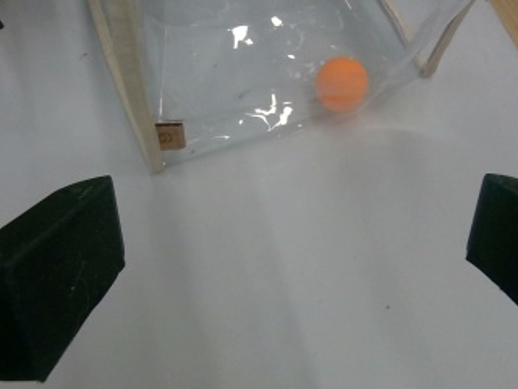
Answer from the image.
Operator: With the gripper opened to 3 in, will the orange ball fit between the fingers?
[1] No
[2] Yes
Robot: 2
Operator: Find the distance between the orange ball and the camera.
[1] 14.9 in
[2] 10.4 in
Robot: 2
